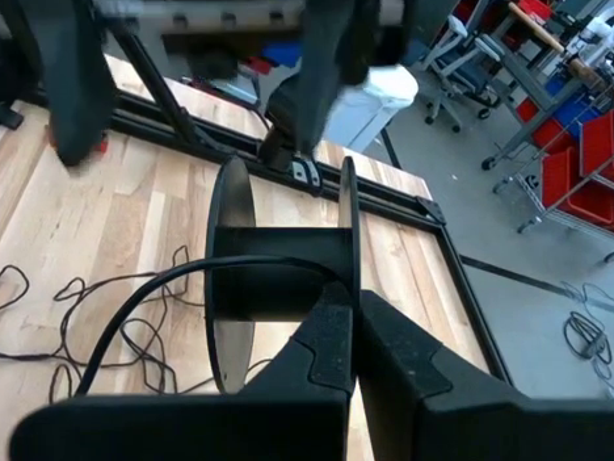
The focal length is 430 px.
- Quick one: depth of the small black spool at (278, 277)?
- 12 centimeters
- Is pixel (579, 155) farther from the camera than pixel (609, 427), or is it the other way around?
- pixel (579, 155)
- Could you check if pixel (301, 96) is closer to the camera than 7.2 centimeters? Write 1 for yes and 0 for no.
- 0
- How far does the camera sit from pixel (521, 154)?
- 354 centimeters
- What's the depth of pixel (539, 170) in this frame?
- 317 centimeters
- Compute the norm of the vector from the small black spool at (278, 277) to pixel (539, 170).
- 356 centimeters
